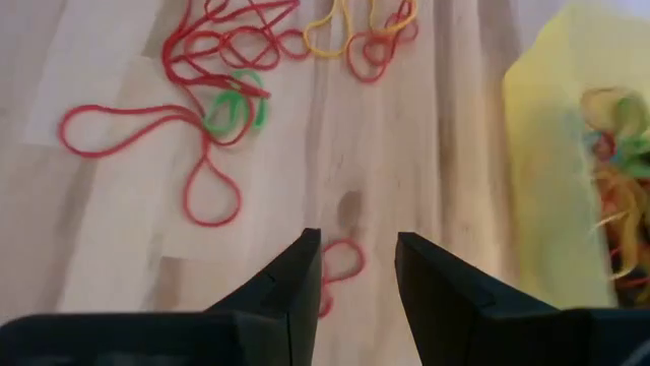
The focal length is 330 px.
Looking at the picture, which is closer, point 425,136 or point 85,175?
point 85,175

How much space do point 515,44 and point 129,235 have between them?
33.7 centimetres

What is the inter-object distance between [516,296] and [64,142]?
23.5cm

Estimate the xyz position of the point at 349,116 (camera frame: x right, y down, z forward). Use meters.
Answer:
(0.013, -0.048, 0.237)

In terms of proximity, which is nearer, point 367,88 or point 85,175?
point 85,175

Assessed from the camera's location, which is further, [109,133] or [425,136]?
[425,136]

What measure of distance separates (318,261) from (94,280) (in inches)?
6.05

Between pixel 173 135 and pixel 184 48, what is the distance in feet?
0.207

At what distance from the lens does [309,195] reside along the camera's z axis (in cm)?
21.5

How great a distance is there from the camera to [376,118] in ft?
0.792

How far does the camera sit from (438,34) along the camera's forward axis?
276 millimetres

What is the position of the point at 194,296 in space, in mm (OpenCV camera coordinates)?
(-77, 63, 184)

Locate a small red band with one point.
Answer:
(340,266)

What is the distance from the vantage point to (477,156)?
0.829ft

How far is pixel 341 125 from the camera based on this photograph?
0.766 feet

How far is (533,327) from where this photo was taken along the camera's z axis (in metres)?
0.044

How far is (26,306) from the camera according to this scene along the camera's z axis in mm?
166

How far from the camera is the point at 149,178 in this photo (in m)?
0.196
